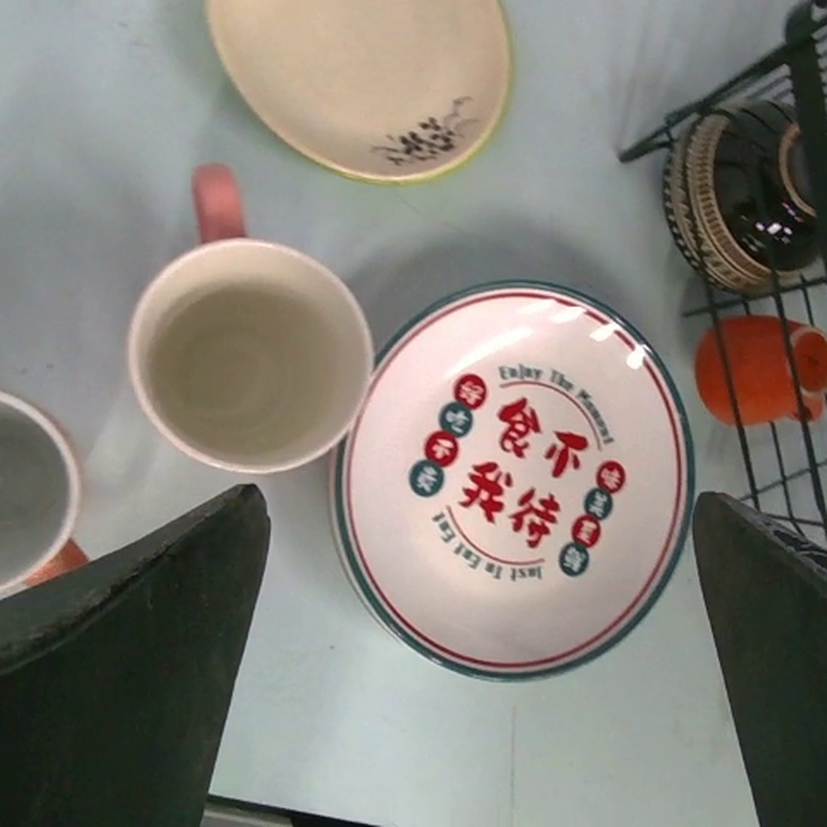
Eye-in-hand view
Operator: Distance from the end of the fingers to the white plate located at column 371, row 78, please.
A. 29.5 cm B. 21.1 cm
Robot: A. 29.5 cm
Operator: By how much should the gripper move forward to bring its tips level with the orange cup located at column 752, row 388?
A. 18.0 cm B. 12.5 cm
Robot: A. 18.0 cm
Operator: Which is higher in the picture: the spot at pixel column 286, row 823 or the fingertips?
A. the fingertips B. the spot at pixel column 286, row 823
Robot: A. the fingertips
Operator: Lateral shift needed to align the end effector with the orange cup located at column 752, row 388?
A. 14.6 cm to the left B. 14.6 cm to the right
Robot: B. 14.6 cm to the right
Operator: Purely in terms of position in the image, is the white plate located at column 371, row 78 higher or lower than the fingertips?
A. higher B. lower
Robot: A. higher
